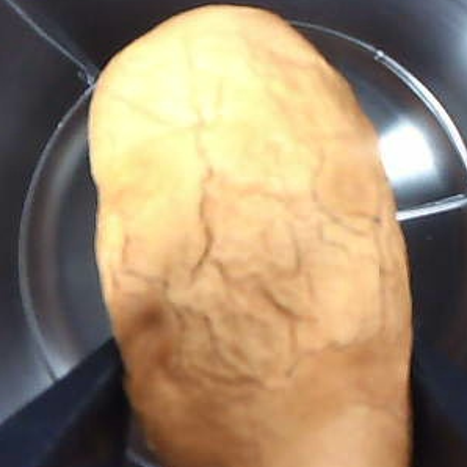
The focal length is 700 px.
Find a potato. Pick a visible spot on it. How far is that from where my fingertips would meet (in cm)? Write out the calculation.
Where the fingertips would meet: pixel (265, 356), depth ~ 12.3 cm
Potato: pixel (253, 260), depth ~ 9.6 cm
Ahead = object depth - fingertip depth = 9.6 - 12.3 = -2.7 cm
Right of the fingertips ~ -0.2 cm
Down from the fingertips ~ -2.0 cm
Distance = sqrt(ahead**2 + right**2 + down**2) = sqrt((-2.7)**2 + (-0.2)**2 + (-2.0)**2) = 3.4 cm
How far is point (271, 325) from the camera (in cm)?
9.5
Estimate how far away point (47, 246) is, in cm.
18.0
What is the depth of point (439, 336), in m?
0.183
